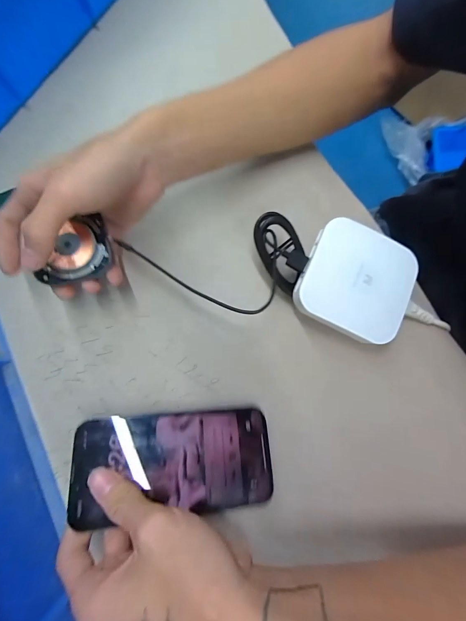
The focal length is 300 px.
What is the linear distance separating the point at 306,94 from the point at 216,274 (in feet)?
0.561

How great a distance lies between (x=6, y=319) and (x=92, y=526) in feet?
0.630

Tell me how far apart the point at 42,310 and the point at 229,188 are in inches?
8.54

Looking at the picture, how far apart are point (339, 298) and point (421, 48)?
0.201 meters

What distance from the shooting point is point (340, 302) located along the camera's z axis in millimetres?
248

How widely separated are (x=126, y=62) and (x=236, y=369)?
0.430m

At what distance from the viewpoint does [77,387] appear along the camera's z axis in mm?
266

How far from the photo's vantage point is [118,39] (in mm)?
375

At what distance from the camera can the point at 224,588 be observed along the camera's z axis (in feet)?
0.520

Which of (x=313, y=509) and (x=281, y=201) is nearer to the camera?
(x=313, y=509)

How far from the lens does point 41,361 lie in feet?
0.889

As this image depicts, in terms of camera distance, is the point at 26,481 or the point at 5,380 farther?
the point at 5,380

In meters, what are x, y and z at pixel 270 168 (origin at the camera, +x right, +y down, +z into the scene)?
(0.038, -0.146, 0.306)

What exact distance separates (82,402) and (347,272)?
0.251m

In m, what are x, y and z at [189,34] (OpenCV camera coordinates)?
(-0.068, -0.429, 0.456)

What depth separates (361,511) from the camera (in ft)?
0.822

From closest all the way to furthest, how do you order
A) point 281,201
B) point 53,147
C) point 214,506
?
point 214,506
point 281,201
point 53,147

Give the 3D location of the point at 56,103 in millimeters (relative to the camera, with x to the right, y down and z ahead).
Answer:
(-210, -247, 348)

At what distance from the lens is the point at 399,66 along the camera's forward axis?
25.6 cm

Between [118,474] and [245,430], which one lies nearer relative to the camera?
[118,474]

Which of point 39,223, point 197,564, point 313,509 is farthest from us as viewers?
point 313,509

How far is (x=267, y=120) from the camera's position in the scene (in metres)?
0.253

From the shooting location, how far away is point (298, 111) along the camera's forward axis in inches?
10.24
